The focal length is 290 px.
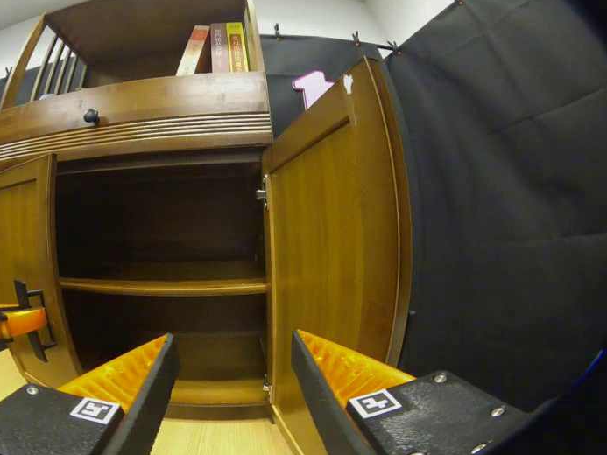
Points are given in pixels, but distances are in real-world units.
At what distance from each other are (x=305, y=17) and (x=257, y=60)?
1735 millimetres

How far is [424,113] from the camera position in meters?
1.027

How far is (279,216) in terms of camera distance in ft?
1.263

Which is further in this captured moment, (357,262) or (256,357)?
(256,357)

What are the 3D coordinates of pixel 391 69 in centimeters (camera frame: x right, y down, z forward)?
(50.3, -84.2, 114.4)

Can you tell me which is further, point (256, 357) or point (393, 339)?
point (256, 357)

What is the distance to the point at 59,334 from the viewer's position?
260 mm

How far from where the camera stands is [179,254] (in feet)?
2.502

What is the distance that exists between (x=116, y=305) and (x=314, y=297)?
791 millimetres

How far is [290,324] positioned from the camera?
1.168ft

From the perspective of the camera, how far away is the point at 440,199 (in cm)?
101.5

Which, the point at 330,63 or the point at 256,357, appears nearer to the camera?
the point at 256,357

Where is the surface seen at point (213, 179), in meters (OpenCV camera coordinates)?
(-0.260, -0.158, 0.776)

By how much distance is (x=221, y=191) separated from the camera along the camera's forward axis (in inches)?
31.00

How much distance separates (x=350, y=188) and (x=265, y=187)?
9.88 inches

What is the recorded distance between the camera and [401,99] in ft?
3.686

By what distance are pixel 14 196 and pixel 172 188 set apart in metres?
0.499

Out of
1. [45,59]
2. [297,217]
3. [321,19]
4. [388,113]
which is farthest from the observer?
[321,19]

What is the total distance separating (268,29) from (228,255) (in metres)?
1.157

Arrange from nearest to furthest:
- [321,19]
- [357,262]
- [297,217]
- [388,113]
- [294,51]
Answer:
[388,113], [357,262], [297,217], [294,51], [321,19]

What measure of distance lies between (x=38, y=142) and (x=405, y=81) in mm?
1371

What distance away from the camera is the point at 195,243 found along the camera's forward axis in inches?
30.45

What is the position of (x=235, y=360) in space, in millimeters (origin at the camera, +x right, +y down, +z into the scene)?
(-161, 425, 685)
